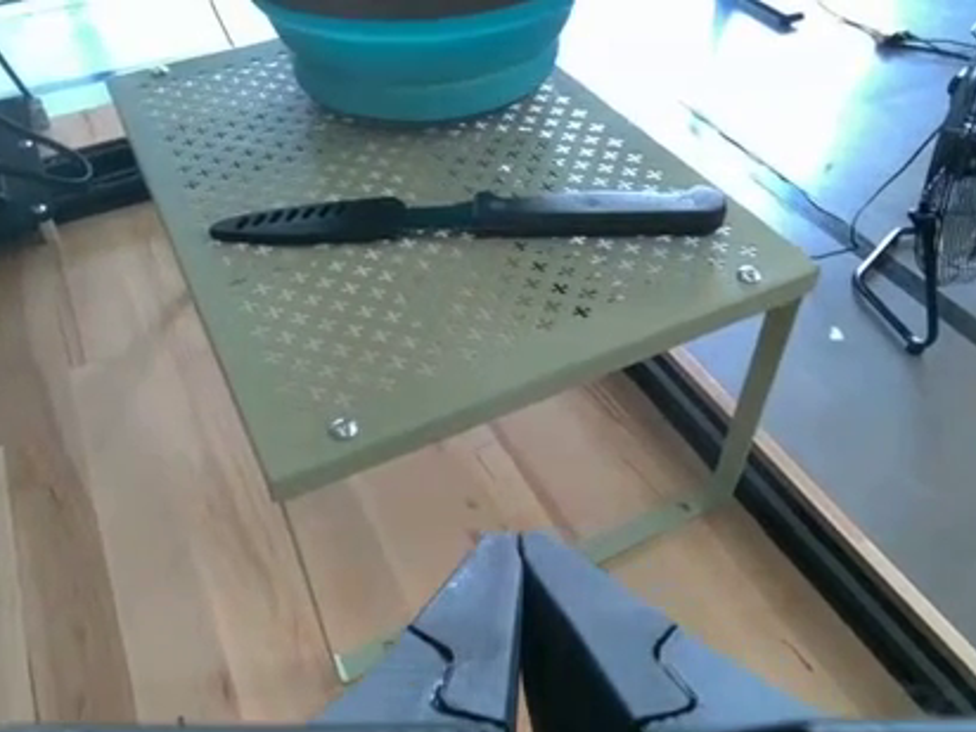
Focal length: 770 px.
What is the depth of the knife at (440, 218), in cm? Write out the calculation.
True size ≈ 21.6 cm
Edge pixels: (211, 226), (725, 209)
Apparent size = √((725 - 211)² + (226 - 209)²) = 514 px
Depth = focal length · true size / apparent size = 770 · 21.6 / 514 = 32.4 cm
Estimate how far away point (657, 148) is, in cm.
36.2
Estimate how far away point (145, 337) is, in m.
0.52
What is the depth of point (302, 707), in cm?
34.7
